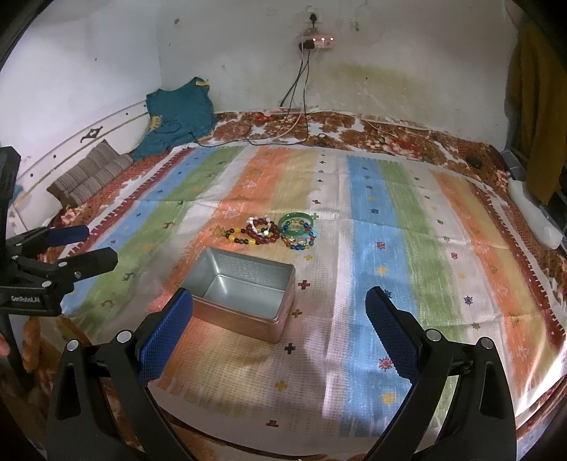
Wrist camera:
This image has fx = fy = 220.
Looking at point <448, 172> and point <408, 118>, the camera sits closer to point <448, 172>.
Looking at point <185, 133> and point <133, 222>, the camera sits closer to point <133, 222>.
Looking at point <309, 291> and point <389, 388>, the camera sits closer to point <389, 388>.
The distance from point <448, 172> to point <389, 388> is 32.4 inches.
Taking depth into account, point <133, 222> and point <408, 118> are 48.0 inches apart.
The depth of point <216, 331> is 11.0 inches.
